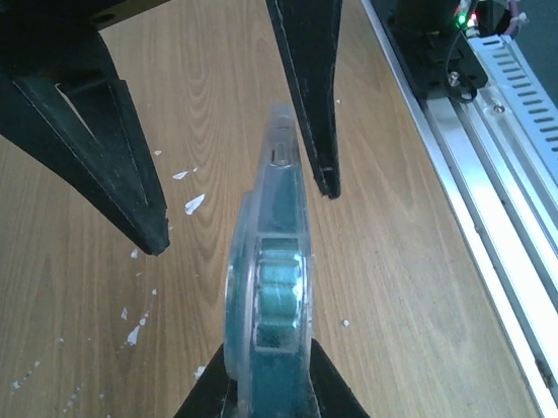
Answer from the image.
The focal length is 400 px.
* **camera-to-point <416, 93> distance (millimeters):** 387
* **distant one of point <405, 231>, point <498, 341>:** point <405, 231>
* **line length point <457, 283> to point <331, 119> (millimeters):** 237
